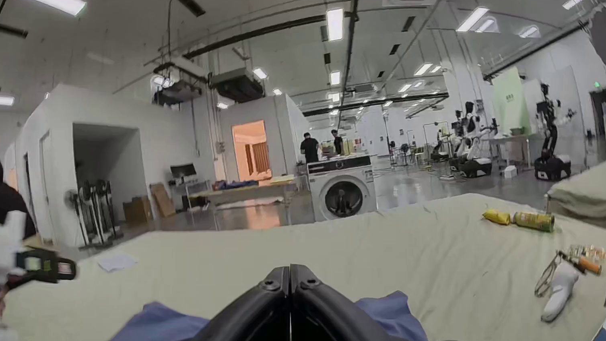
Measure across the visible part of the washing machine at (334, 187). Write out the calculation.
Real size ~ 58.5 cm
Edge pixels: (310, 191), (373, 181)
Apparent size = sqrt((373 - 310)**2 + (191 - 181)**2) = 64 px
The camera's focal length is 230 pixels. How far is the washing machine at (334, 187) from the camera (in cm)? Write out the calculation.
Depth = focal length * real size / apparent size = 230 * 58.5 / 64 = 210.2 cm
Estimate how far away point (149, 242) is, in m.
1.06
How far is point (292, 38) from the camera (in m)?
7.35
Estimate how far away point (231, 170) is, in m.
7.39
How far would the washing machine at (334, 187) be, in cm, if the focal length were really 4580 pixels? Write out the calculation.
Depth = focal length * real size / apparent size = 4580 * 58.5 / 64 = 4186.4 cm
